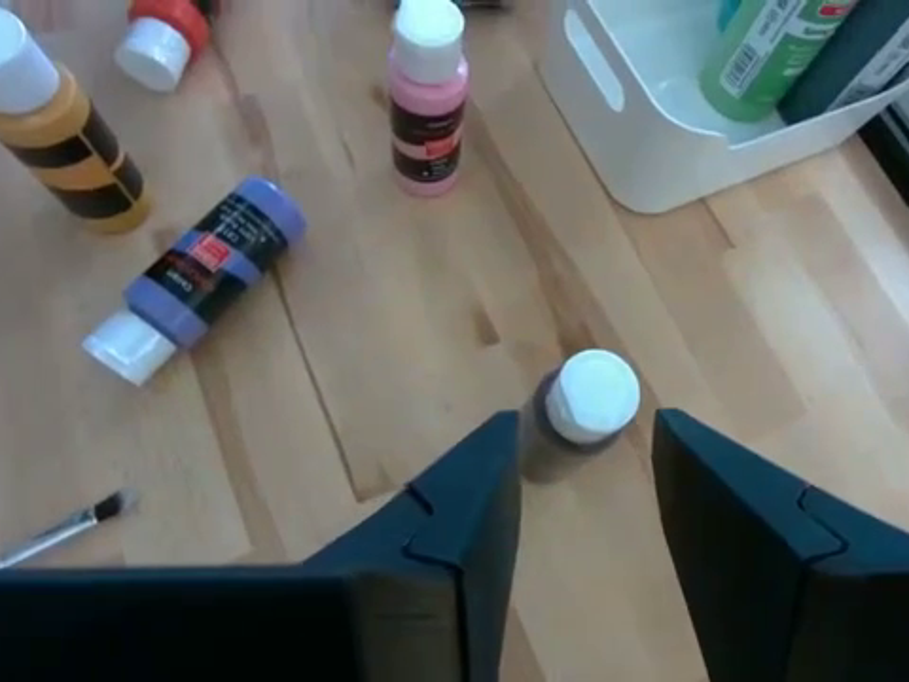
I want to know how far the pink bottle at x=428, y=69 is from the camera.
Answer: 9.5 in
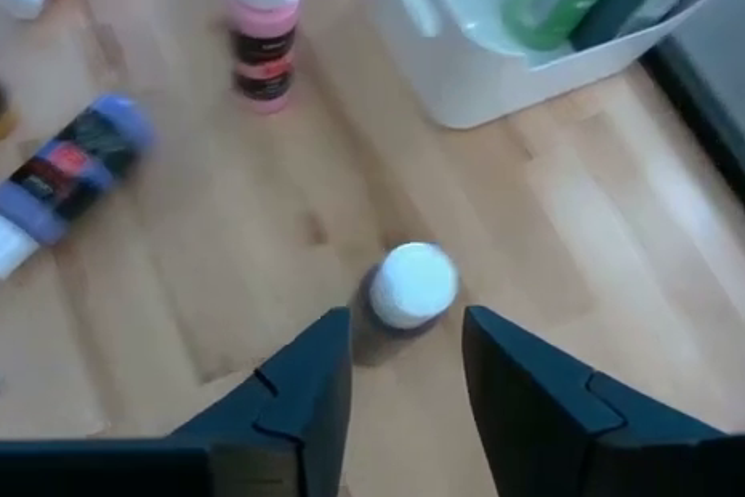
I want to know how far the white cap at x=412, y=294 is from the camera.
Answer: 7.0 in
